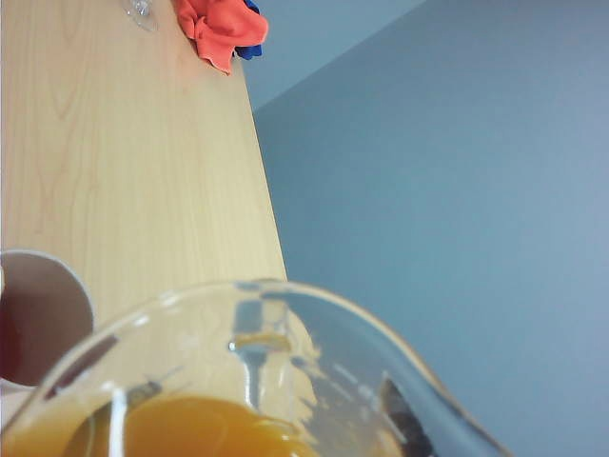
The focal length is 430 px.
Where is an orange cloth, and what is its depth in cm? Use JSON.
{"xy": [221, 26], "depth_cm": 76.9}
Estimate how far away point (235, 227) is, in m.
0.622
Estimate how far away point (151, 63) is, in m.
0.614
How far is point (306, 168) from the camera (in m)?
2.211
